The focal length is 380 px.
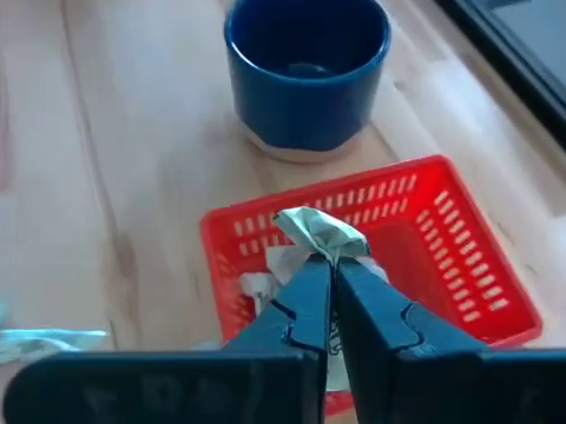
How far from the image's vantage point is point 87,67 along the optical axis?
1.109 feet

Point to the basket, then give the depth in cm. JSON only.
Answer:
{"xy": [438, 262], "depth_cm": 24.7}

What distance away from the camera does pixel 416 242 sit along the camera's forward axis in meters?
0.259

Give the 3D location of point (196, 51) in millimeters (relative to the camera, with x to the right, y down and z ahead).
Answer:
(-78, -145, 348)

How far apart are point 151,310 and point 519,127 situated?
1.035 ft

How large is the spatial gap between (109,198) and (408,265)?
214 mm

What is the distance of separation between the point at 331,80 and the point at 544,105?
0.682ft

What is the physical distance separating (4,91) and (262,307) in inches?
11.20

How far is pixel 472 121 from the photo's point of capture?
0.312 m

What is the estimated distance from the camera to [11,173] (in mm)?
289

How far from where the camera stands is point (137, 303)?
24.5cm

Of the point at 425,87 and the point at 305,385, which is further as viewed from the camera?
the point at 425,87

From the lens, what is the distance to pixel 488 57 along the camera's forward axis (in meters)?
0.342

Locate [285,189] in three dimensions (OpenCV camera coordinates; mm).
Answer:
(2, -17, 283)

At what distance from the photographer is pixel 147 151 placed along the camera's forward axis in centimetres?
29.8

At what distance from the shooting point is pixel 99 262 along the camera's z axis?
258 millimetres

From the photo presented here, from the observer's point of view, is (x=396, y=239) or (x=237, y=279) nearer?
(x=237, y=279)

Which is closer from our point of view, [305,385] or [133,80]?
[305,385]
